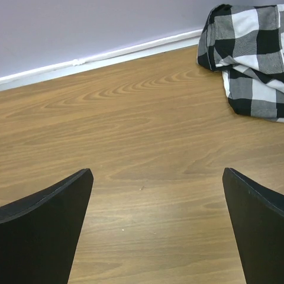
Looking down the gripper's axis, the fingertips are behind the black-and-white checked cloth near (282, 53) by 26.8 cm.
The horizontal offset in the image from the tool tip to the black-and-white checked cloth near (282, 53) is 19.7 cm to the right.
